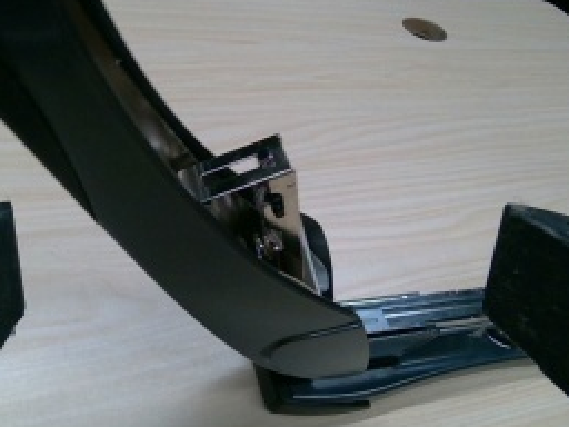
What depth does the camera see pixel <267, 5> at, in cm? approx. 49.6cm
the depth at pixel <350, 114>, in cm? approx. 40.2cm
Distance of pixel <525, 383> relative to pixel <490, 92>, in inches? approx. 11.9in
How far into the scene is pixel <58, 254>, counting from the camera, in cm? approx. 24.6cm
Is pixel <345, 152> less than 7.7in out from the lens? no
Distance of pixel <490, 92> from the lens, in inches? approx. 19.2in
